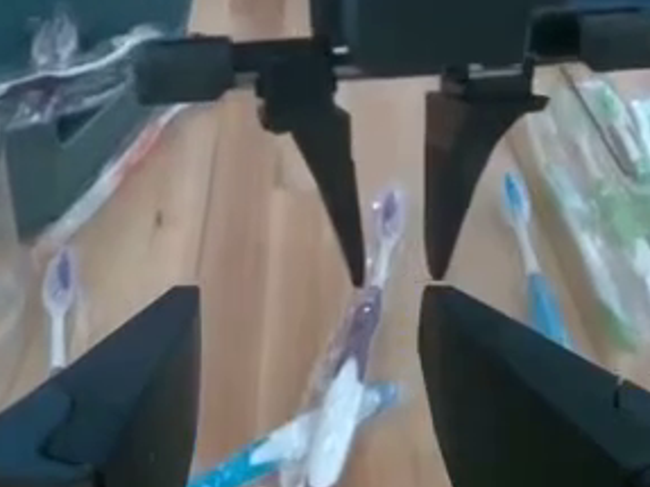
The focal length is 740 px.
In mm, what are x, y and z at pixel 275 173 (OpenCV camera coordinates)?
(-29, -40, 411)

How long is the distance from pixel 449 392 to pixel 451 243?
19.0 cm

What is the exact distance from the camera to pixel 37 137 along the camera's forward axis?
315mm

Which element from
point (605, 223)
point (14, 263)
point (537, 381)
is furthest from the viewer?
point (605, 223)

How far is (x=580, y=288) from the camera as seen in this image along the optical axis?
36.3cm

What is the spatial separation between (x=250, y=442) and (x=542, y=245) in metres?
0.183

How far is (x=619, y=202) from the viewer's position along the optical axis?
40.4cm

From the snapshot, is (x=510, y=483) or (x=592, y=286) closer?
(x=510, y=483)

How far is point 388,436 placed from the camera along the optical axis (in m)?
0.303

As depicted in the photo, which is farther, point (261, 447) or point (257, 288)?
point (257, 288)

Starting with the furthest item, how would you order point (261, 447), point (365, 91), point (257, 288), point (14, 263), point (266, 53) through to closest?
point (365, 91) → point (257, 288) → point (14, 263) → point (261, 447) → point (266, 53)

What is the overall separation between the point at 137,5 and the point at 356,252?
10.41 inches

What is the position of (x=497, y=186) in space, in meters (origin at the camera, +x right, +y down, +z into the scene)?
(0.094, -0.032, 0.415)

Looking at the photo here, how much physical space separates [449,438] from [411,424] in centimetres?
21.7

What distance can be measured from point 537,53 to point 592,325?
0.480ft

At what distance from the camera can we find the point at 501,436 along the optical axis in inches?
3.28

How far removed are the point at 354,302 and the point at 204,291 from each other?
7.1 cm

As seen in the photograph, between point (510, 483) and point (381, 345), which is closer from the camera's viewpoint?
point (510, 483)

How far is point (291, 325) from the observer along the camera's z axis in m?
0.338

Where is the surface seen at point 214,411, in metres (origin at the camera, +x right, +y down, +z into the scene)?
(-0.046, 0.068, 0.304)

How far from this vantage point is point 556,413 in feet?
0.236

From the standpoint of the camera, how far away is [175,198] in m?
0.391

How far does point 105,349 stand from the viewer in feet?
0.259
